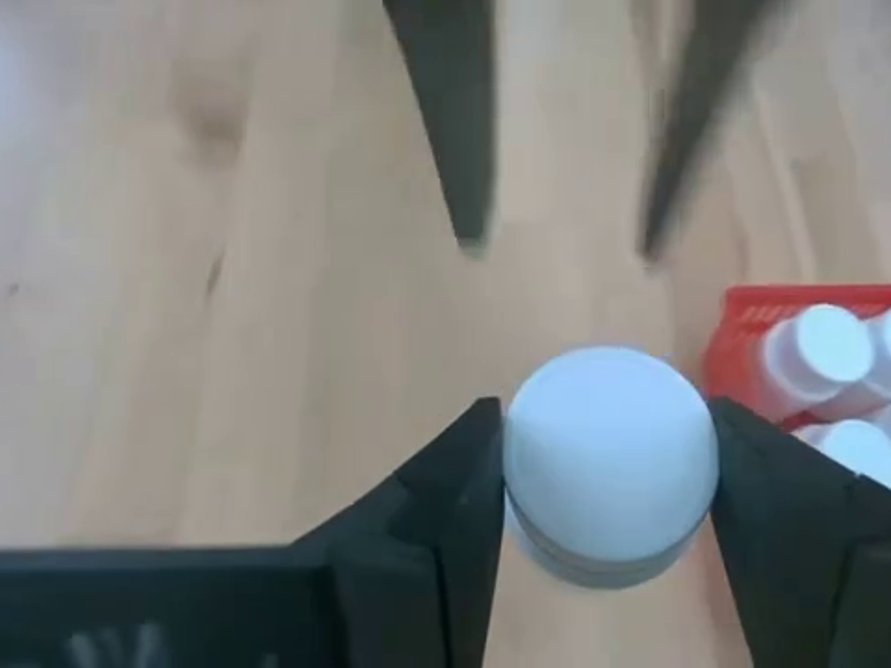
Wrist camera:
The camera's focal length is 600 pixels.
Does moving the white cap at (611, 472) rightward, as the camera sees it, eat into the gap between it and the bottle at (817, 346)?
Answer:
yes
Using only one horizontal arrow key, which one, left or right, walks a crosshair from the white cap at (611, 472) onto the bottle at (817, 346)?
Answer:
right
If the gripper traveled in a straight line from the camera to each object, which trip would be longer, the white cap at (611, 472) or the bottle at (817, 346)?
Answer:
the bottle
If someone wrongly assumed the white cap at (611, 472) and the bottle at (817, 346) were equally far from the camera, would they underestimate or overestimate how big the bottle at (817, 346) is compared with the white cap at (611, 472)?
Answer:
underestimate
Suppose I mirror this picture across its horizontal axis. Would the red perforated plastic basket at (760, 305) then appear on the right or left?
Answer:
right
